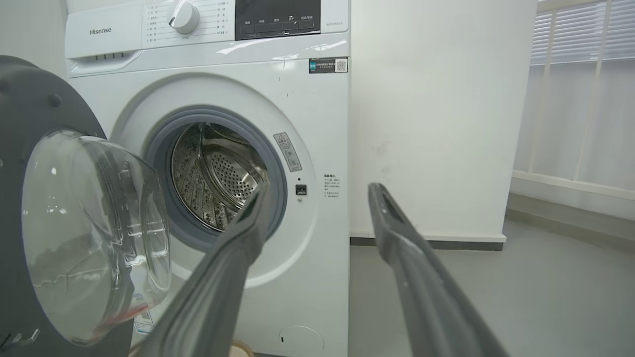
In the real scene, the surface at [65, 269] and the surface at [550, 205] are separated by 1909 mm, point to point.
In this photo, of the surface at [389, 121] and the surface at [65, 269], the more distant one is the surface at [389, 121].
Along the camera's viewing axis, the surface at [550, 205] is 1312 mm out.
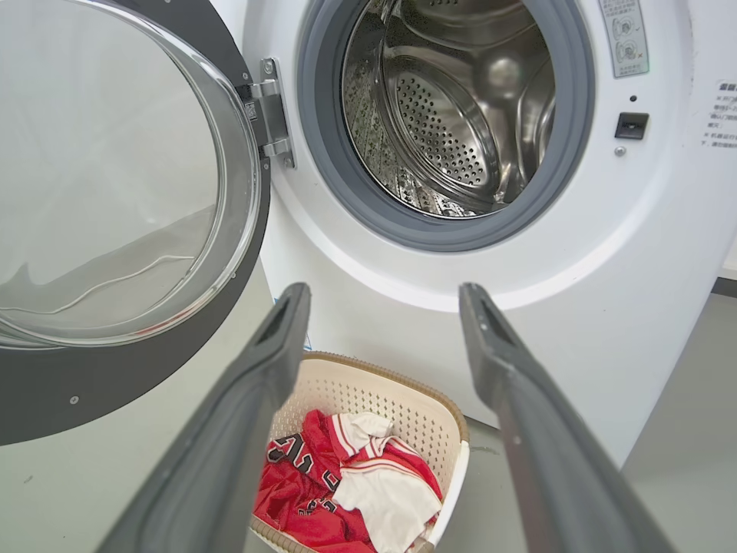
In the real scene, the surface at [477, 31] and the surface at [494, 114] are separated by 148 mm, point to point.
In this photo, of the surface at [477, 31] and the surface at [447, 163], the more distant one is the surface at [447, 163].
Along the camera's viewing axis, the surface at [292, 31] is 446 mm out.
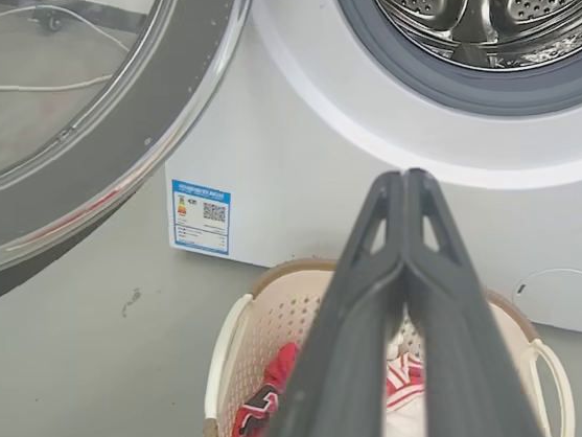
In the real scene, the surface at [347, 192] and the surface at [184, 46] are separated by 280 mm, point to point.
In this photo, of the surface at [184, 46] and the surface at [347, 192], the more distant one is the surface at [347, 192].
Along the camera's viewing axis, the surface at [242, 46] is 493 mm out.
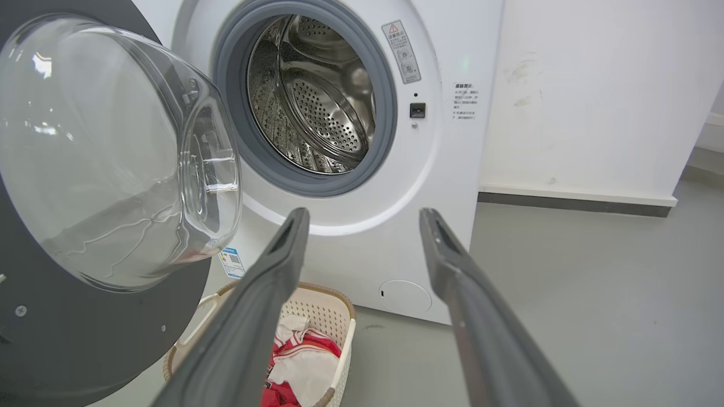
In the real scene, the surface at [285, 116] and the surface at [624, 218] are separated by 1168 mm, point to point.
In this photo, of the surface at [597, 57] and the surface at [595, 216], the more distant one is the surface at [595, 216].
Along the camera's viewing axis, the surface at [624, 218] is 928 mm out.
